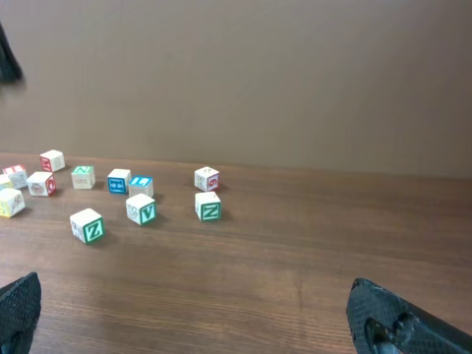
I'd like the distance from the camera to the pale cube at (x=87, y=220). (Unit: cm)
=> 40.5 cm
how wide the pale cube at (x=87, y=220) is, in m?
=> 0.043 m
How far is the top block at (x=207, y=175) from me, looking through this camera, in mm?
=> 526 mm
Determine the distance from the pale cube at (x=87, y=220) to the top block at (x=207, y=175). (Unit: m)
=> 0.207 m
